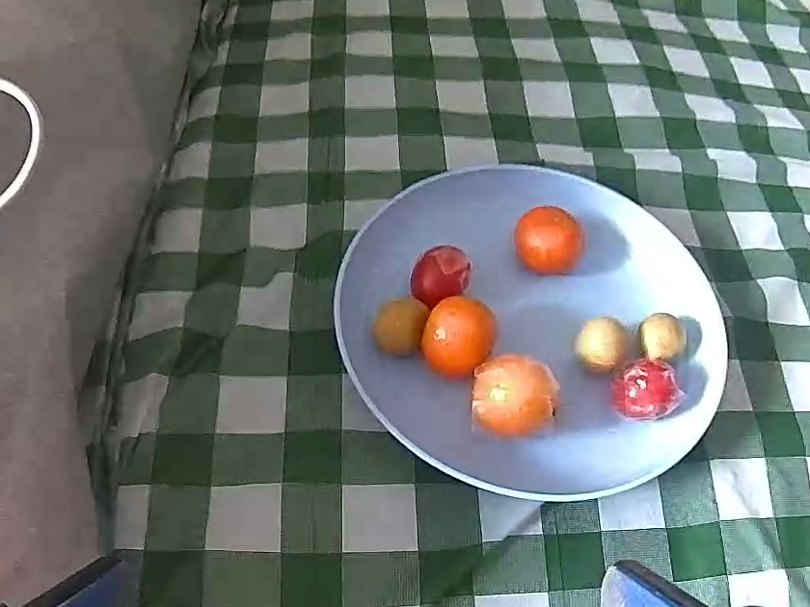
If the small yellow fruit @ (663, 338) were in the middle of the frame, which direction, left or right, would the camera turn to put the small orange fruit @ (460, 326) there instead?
left
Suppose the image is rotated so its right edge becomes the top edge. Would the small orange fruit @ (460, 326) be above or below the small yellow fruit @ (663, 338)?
below
